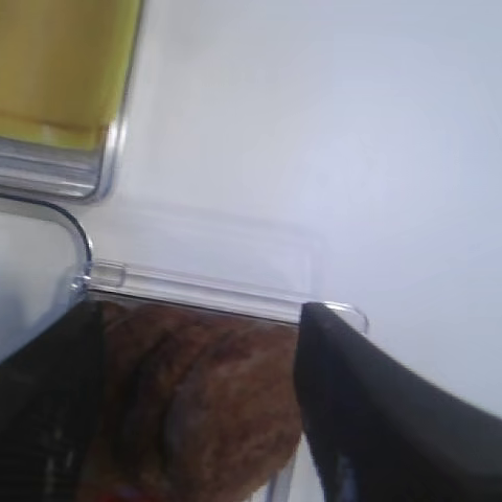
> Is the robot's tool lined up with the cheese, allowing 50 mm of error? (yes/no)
No
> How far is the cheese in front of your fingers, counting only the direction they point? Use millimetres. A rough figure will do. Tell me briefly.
136 mm ahead.
